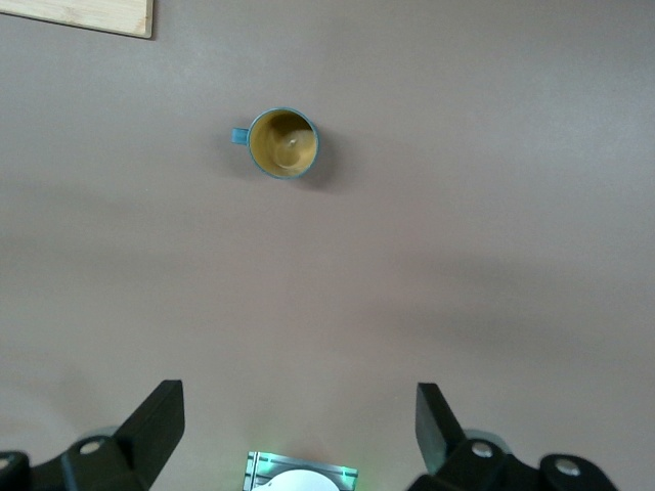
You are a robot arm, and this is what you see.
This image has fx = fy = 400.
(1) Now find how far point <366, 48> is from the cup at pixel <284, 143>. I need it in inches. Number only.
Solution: 6.6
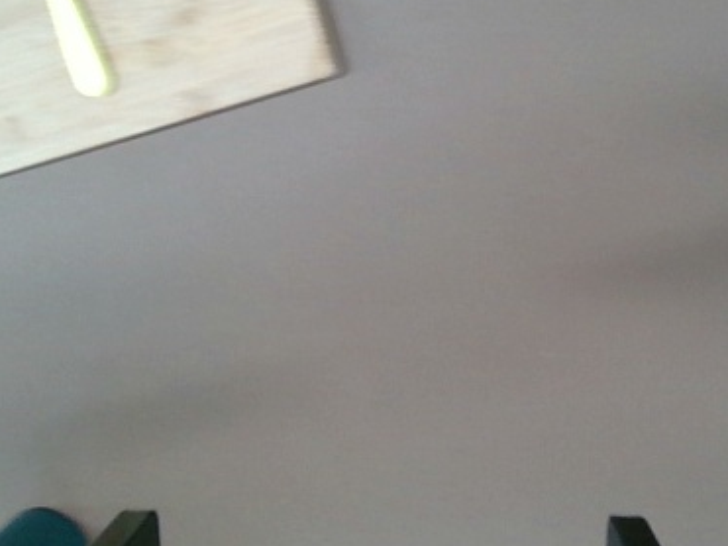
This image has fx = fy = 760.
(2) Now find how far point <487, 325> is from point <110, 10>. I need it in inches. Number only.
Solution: 12.9
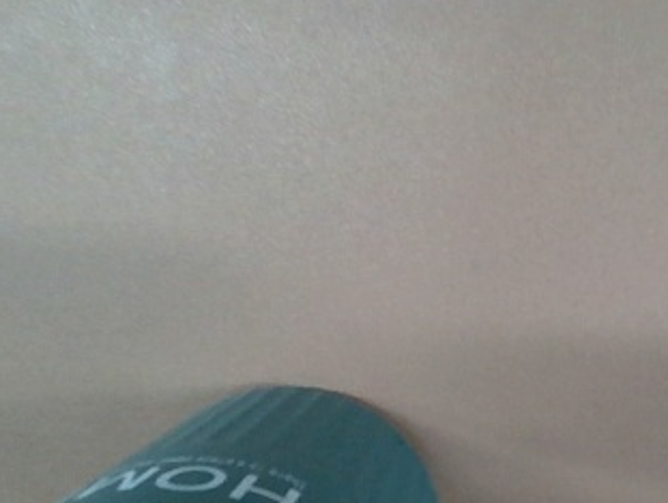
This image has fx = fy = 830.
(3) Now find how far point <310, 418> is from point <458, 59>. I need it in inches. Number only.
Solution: 3.6
